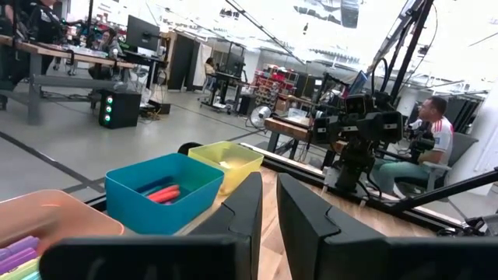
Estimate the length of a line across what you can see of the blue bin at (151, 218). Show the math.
True size ≈ 19.3 cm
Edge pixels: (108, 211), (223, 179)
Size in pixels = sqrt((223 - 108)^2 + (211 - 179)^2) = 119 px
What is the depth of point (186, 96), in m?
5.448
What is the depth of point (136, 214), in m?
0.362
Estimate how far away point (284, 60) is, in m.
4.959
